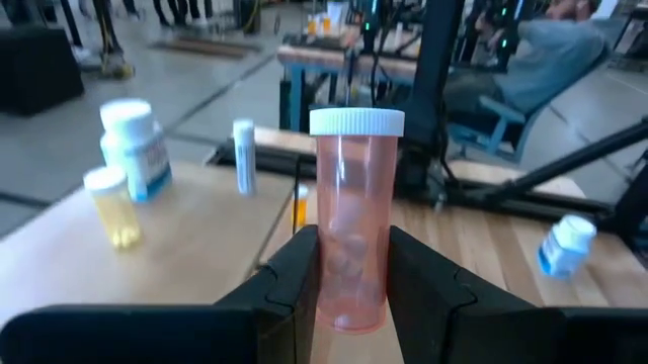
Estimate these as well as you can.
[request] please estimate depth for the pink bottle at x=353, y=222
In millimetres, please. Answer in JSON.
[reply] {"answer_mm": 92}
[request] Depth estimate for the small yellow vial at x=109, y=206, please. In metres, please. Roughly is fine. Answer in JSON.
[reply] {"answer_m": 0.24}
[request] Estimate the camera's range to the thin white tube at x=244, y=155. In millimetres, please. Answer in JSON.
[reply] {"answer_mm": 312}
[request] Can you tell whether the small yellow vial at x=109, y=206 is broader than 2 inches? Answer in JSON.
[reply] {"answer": false}
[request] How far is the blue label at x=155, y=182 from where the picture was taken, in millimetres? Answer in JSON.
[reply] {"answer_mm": 315}
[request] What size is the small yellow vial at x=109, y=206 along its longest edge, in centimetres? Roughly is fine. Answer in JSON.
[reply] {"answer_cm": 7}
